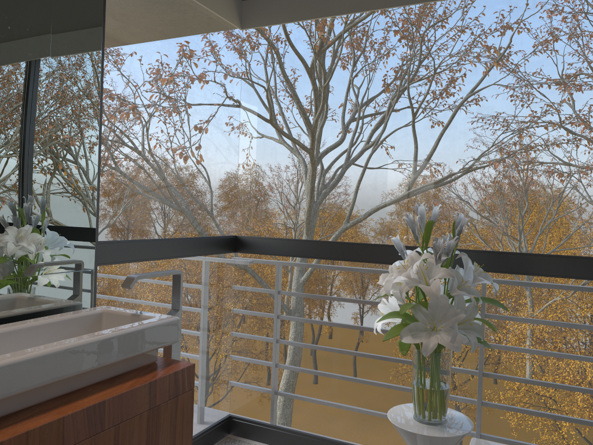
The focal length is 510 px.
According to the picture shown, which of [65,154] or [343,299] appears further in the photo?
[343,299]

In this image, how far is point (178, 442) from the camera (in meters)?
1.63

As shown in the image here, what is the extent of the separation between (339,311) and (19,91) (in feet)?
11.7

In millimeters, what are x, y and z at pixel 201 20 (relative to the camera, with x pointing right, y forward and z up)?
(-1461, 7878, 3017)

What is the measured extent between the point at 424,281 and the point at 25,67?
1.48m

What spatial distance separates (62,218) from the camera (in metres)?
1.76

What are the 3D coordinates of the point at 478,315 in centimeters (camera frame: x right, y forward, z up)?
(70, 196, -38)

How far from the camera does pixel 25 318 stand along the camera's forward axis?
64.9 inches

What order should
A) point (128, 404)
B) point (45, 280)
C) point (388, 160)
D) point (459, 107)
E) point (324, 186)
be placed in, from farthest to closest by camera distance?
point (324, 186) > point (459, 107) > point (388, 160) > point (45, 280) > point (128, 404)

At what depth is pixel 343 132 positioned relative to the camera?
671 inches

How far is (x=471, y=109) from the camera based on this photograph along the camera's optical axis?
170 inches

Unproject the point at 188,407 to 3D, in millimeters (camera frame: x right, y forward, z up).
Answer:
(-352, 1672, -619)

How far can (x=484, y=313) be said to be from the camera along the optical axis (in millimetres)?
5559

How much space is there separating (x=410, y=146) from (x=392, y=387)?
289 centimetres

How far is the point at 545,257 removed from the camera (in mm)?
2120

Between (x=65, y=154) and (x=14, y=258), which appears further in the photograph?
(x=65, y=154)

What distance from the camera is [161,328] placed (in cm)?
163

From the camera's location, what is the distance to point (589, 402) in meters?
26.7

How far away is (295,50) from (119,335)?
14.3 m

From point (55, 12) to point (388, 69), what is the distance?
352 centimetres

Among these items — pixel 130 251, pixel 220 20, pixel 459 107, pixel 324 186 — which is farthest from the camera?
pixel 324 186

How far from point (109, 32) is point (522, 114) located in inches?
222

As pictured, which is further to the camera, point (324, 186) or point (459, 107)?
point (324, 186)
